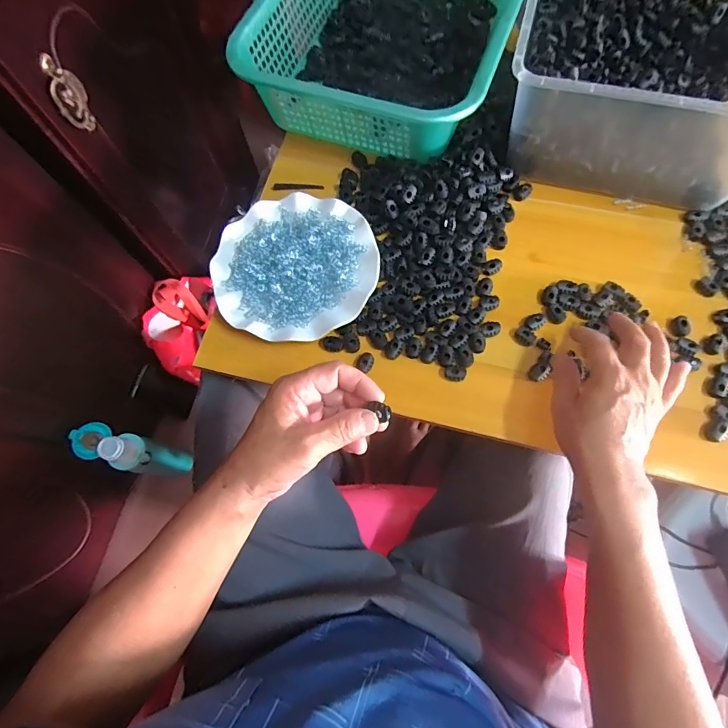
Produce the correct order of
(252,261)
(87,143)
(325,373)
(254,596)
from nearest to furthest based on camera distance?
(325,373) → (254,596) → (252,261) → (87,143)

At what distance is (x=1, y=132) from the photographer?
1.577ft

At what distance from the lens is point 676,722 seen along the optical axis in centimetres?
27.1

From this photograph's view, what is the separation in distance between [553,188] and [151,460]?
2.443 feet

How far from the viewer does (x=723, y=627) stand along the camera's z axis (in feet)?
1.746

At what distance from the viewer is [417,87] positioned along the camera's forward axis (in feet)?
1.828

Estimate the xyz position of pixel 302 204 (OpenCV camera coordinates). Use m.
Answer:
(-0.073, -0.188, 0.500)

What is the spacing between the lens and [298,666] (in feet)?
1.068

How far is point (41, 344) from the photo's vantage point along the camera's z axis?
65.9cm

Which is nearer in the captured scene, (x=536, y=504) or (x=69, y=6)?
(x=536, y=504)

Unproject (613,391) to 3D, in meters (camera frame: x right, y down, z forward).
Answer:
(0.205, 0.023, 0.348)

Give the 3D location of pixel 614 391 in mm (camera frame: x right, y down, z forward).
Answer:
(206, 23, 348)

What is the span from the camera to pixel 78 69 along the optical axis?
0.538 m

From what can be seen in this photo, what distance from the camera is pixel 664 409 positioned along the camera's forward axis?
369 mm

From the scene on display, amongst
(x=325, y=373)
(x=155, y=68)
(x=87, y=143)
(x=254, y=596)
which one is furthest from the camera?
(x=155, y=68)

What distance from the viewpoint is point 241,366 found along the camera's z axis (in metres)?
0.459

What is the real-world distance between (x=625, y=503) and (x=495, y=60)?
46.0cm

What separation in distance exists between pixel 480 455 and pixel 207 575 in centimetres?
30.5

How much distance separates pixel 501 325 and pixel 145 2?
69.4cm

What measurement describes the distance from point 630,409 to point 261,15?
598 mm

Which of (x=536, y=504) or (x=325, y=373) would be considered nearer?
(x=325, y=373)

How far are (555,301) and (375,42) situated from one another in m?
0.437

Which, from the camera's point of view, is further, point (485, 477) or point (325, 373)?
point (485, 477)
